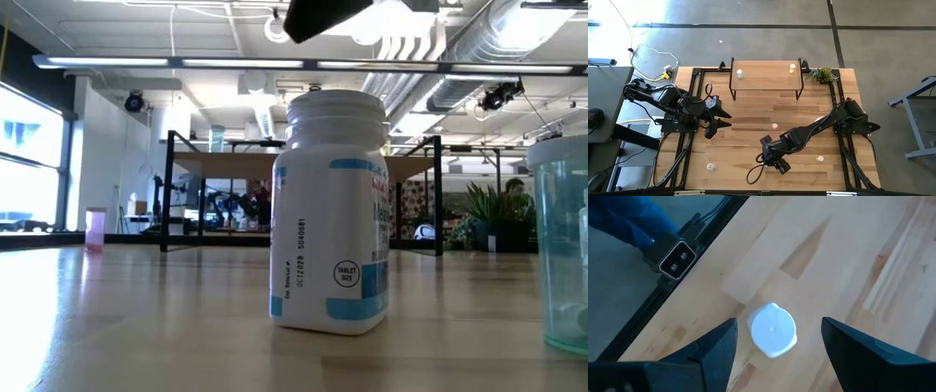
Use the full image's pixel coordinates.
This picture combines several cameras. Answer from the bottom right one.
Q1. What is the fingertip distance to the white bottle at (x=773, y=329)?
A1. around 44mm

